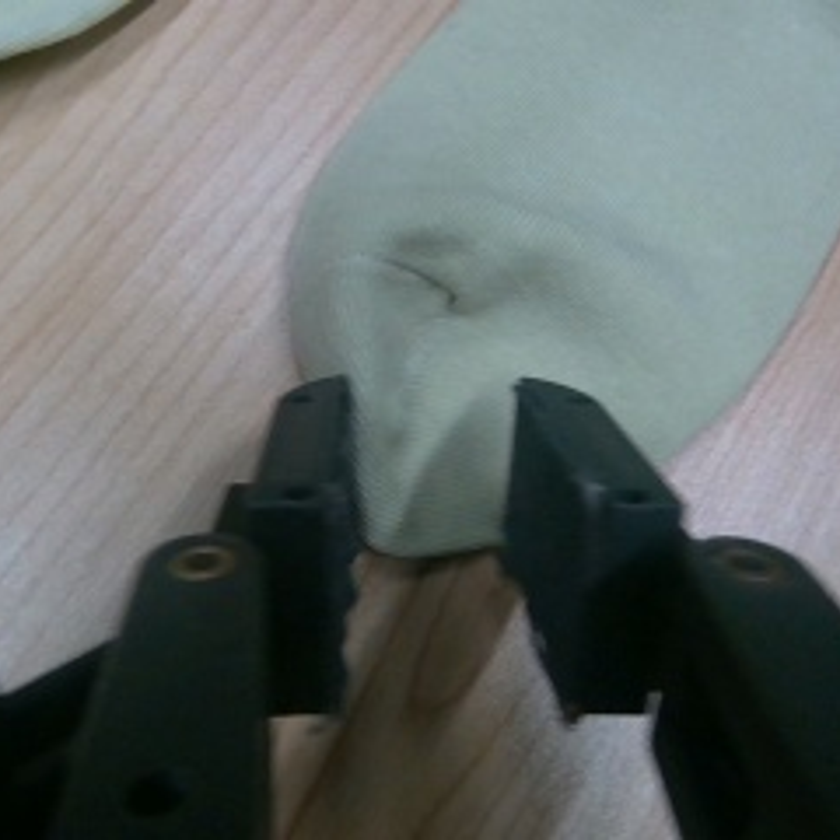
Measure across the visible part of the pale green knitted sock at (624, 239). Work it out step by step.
True span ≈ 7.8 cm
Opposite edges: (383, 92), (780, 335)
Span in the image = √((780 − 383)² + (335 − 92)²) = 465 px
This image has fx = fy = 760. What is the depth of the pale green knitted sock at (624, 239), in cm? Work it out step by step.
Depth = focal length × true span / span in the image = 760 × 7.8 / 465 = 12.7 cm
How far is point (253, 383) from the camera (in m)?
0.116
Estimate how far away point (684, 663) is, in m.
0.067
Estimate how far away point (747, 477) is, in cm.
11.5
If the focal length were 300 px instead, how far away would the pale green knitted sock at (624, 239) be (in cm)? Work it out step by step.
Depth = focal length × true span / span in the image = 300 × 7.8 / 465 = 5.0 cm
